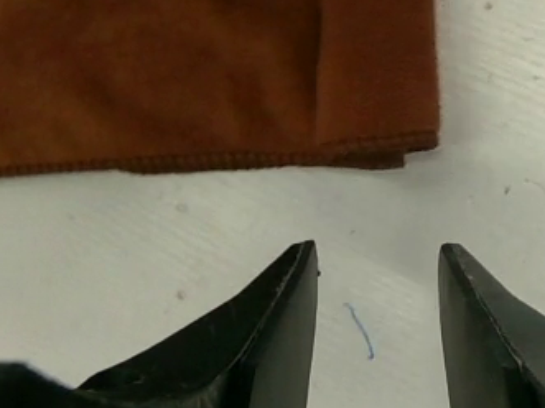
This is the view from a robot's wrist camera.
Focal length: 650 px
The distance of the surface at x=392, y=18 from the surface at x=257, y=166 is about 8.2cm.
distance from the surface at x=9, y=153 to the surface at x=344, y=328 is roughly 15.1cm
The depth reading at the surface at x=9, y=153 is 27.8cm.
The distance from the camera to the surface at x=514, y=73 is 22.5cm.
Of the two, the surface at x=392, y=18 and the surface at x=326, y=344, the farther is the surface at x=326, y=344.
